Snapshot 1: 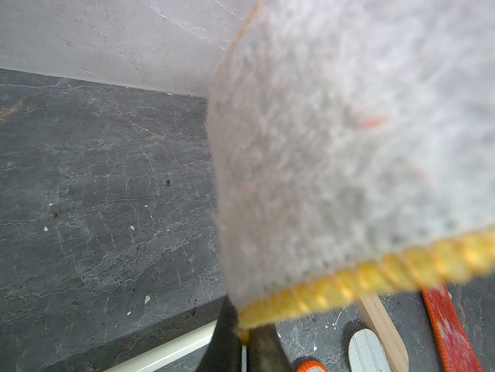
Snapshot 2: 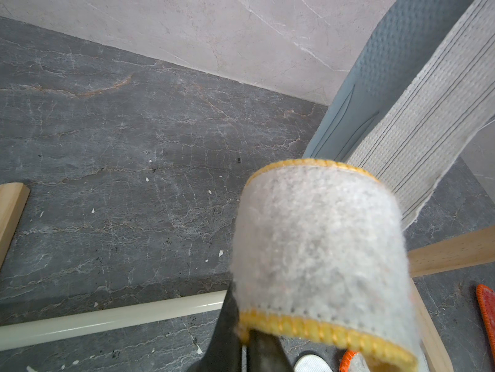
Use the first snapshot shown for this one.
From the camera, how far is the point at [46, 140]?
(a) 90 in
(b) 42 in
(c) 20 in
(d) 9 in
(d)
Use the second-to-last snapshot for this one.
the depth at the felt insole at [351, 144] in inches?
2 in.
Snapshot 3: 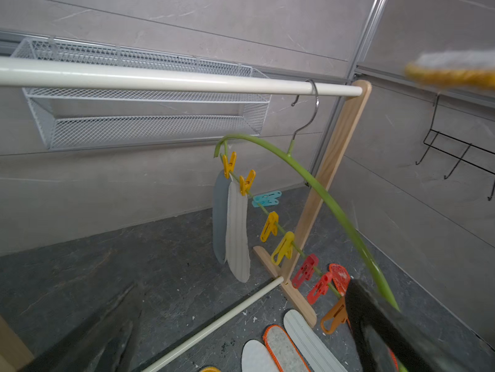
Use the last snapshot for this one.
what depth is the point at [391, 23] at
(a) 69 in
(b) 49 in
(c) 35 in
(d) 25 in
(d)
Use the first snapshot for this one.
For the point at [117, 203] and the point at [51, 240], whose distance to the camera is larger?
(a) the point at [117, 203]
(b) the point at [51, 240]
(a)
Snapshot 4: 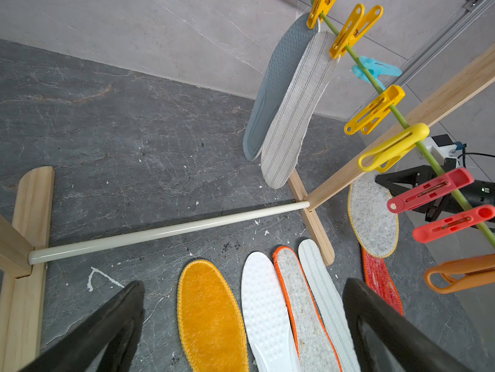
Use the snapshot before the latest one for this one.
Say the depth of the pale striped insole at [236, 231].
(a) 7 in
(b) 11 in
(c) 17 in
(c)
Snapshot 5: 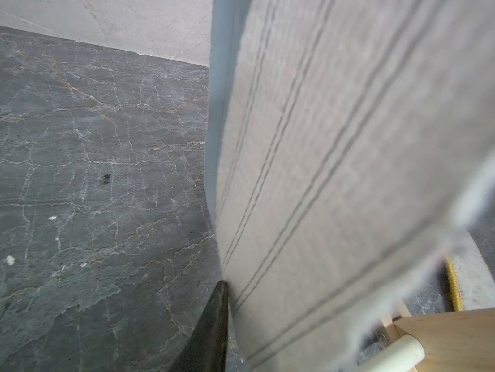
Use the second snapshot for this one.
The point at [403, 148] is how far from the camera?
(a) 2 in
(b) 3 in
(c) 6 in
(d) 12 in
(c)
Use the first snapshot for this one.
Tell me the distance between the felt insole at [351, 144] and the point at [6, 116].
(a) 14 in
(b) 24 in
(a)
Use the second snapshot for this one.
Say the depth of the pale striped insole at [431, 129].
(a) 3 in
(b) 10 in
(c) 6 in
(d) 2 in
(c)
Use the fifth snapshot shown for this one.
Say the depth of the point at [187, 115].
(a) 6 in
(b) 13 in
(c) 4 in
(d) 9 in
(d)
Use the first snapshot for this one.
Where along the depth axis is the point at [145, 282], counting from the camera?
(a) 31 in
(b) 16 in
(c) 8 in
(c)
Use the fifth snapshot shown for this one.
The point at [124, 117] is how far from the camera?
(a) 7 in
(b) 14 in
(a)
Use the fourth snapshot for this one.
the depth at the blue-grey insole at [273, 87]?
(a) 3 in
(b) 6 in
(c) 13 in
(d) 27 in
(c)
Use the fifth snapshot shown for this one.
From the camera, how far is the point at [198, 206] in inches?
7 in.
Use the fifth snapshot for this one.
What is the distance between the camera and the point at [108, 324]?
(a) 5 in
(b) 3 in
(a)
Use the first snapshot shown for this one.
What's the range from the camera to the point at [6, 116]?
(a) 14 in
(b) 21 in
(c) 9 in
(c)
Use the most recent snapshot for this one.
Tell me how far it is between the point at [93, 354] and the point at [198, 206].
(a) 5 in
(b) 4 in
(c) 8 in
(b)
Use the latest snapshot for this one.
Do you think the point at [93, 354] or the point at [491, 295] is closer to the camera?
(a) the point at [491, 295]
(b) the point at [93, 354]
(b)
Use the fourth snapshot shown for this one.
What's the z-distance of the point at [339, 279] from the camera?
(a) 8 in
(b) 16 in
(b)
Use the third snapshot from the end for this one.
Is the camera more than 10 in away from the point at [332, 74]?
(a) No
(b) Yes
(b)
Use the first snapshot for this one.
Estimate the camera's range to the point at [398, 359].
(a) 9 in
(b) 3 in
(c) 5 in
(a)
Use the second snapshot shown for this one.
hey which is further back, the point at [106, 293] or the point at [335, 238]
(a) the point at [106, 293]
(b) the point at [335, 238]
(a)
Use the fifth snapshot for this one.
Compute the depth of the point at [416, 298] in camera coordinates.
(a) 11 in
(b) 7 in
(b)
